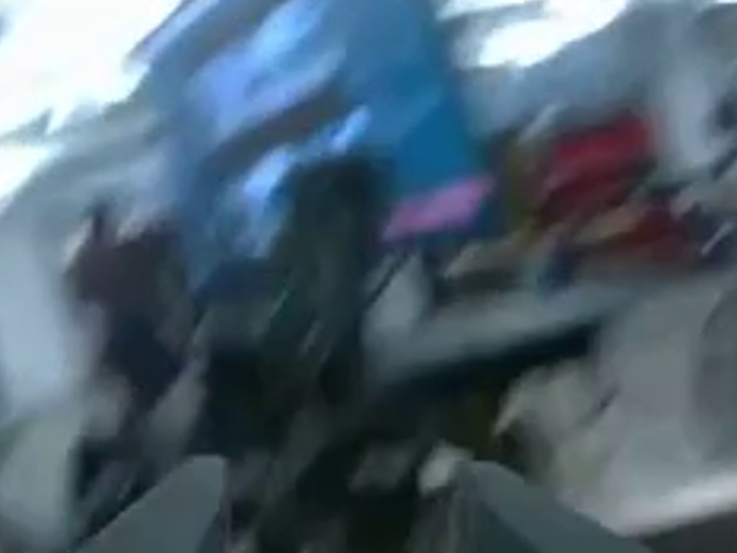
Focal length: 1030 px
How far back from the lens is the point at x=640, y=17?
Around 3.91 m.
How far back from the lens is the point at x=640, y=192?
Around 3.86 m.
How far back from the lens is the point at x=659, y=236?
Around 3.84 m.
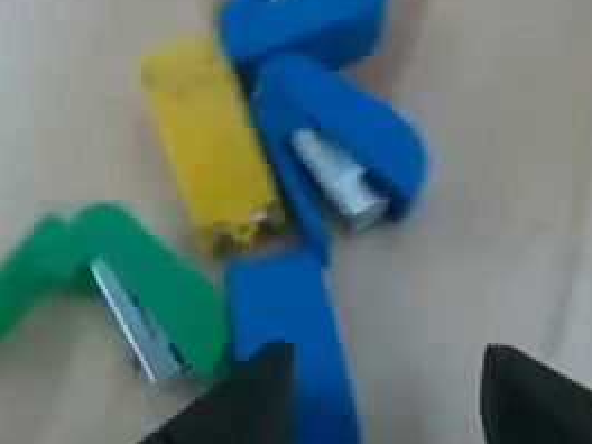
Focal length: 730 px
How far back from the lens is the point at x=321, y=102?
Around 0.14 m.
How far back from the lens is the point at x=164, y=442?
Around 0.07 m.
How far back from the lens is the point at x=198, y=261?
Around 0.15 m.
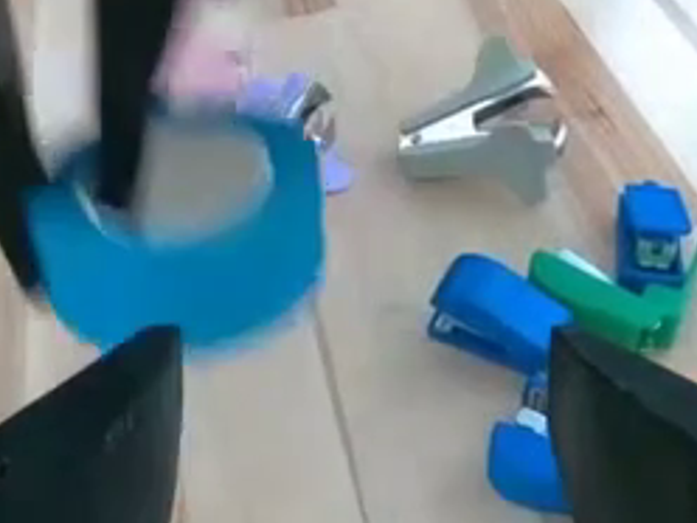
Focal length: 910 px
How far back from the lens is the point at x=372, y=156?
Around 0.32 m.
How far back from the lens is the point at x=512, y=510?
Around 0.24 m.
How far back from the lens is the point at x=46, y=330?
Around 0.28 m.
